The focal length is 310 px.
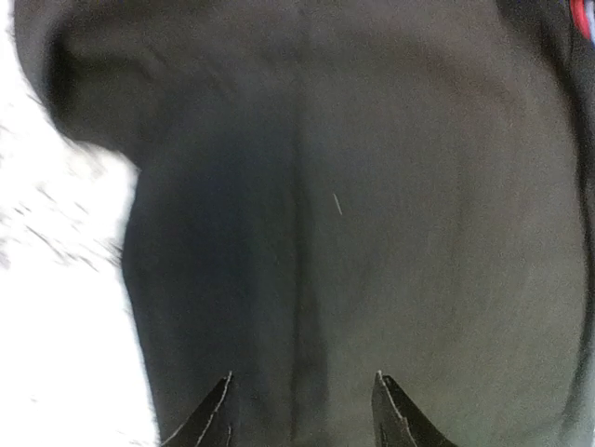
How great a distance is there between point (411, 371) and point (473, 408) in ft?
0.241

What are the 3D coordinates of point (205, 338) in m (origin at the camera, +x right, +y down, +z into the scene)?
(-0.051, 0.057, 0.153)

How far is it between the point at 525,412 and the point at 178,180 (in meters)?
0.318

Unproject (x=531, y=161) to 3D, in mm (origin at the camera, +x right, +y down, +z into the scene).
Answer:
(178, -53, 196)

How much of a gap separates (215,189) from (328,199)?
0.060 meters

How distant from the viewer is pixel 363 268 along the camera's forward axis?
169 mm

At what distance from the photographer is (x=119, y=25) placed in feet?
0.484

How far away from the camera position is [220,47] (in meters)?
0.159

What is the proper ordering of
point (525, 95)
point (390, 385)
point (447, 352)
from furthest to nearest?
point (525, 95) > point (447, 352) > point (390, 385)

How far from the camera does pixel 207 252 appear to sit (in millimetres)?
154

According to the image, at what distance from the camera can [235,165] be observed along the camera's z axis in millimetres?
159

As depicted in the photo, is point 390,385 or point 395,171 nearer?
point 390,385

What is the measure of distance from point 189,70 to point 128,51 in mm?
44

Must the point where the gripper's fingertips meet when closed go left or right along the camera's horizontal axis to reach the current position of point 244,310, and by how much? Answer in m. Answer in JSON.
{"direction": "left", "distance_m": 0.032}

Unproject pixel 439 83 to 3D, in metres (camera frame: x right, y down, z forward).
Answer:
(0.092, -0.099, 0.183)

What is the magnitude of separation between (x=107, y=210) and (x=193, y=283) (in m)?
0.062

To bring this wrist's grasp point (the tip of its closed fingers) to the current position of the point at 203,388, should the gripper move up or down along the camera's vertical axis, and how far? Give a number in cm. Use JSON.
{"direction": "down", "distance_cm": 3.4}

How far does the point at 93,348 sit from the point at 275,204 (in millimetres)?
133

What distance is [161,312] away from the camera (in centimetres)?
15.0

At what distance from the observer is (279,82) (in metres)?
0.164

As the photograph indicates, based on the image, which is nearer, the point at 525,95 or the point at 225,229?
the point at 225,229

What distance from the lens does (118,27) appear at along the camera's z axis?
0.484ft

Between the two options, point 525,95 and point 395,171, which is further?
point 525,95

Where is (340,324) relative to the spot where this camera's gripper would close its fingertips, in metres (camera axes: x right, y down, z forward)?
(0.020, -0.001, 0.073)

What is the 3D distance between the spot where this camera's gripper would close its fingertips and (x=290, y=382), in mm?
74

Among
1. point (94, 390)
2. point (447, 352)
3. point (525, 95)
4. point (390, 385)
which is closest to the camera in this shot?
point (390, 385)

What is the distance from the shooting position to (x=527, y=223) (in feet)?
0.633
